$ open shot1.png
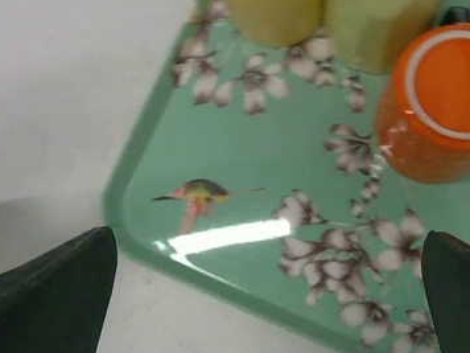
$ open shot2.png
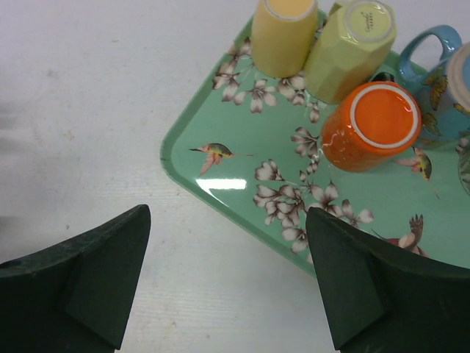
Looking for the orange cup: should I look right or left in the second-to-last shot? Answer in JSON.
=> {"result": "right"}
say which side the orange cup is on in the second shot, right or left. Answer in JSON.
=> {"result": "right"}
